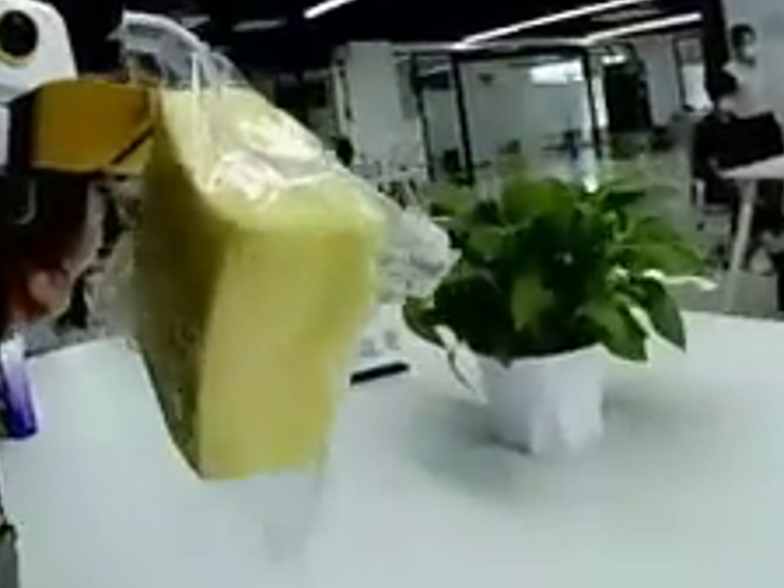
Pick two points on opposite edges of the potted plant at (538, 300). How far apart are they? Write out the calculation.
Real size ≈ 25.3 cm
Endpoints: (478, 353), (647, 206)
Size in the image = √((647 - 478)² + (353 - 206)²) = 224 px
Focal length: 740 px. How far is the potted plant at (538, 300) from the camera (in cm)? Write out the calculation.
Depth = focal length · real size / size in the image = 740 · 25.3 / 224 = 83.6 cm
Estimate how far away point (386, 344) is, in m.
1.342
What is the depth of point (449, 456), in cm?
86.1
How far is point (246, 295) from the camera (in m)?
0.154
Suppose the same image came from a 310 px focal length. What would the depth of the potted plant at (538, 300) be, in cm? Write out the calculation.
Depth = focal length · real size / size in the image = 310 · 25.3 / 224 = 35.0 cm
